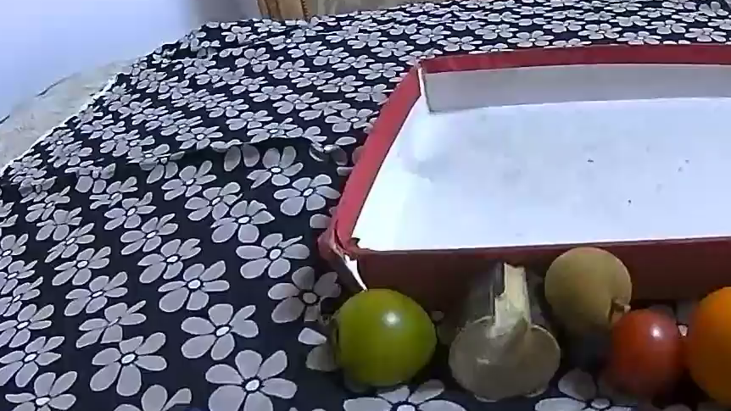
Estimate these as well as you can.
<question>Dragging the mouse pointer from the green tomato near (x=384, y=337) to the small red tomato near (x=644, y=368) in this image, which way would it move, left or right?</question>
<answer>right</answer>
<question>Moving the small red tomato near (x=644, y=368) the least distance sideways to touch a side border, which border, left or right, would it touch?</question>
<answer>right</answer>
